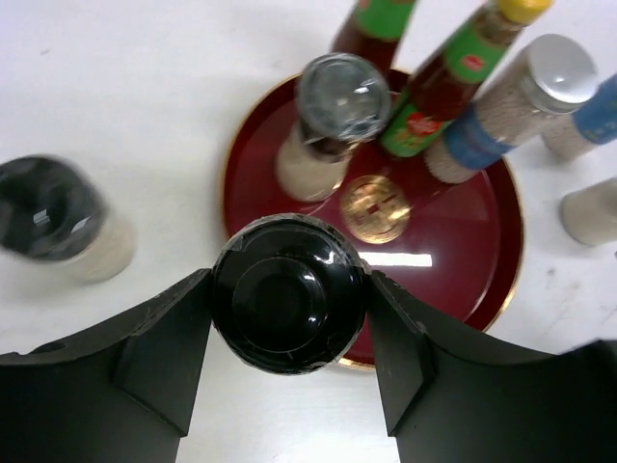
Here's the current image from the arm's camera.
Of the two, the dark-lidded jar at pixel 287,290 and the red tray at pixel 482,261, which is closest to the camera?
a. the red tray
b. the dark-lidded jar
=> b.
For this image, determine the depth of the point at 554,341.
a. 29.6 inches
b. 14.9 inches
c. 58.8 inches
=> b.
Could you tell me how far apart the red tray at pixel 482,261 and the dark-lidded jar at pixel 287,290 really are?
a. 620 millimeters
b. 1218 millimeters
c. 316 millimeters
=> c.
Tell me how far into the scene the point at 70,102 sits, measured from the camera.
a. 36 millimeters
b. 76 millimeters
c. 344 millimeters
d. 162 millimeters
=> c.
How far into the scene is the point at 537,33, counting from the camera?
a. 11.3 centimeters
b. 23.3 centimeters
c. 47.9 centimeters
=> c.
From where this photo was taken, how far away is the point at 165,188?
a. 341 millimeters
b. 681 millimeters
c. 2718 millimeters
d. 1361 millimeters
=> a.
